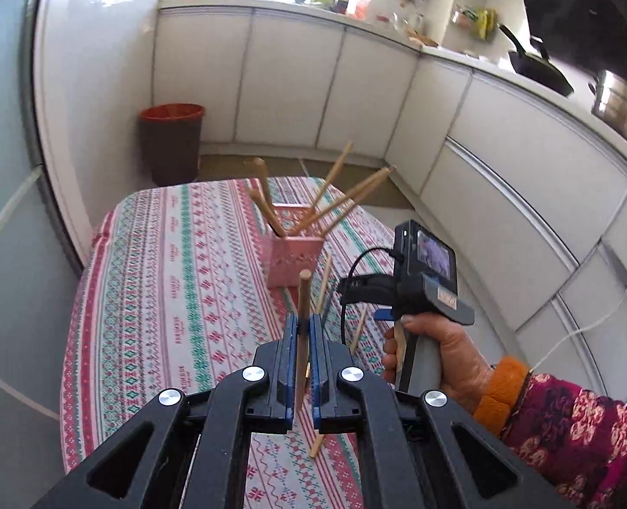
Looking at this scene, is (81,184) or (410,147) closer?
(81,184)

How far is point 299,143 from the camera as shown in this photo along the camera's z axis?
1.252 meters

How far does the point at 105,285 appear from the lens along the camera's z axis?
311 mm

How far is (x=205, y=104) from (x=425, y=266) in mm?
1145

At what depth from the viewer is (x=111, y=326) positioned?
275 mm

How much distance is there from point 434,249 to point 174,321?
33.7cm

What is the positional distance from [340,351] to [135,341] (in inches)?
12.07

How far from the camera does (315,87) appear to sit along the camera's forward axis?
1046 millimetres

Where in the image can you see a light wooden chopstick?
[303,316]

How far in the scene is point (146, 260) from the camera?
1.213 feet

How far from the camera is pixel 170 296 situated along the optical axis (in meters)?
0.337

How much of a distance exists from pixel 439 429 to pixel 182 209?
0.522 meters

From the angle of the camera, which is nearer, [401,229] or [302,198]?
[401,229]

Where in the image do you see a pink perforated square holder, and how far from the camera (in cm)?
[292,255], 35.0 cm

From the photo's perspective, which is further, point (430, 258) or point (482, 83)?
point (482, 83)

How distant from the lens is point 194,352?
29.1 centimetres

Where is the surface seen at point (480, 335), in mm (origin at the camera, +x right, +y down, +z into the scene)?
(569, 272, 752)

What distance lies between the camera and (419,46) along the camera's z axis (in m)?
0.927

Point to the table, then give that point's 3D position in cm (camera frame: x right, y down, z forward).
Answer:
(153, 277), at (-24.0, 3.4, 35.0)

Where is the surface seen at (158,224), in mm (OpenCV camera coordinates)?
(-281, -55, 428)
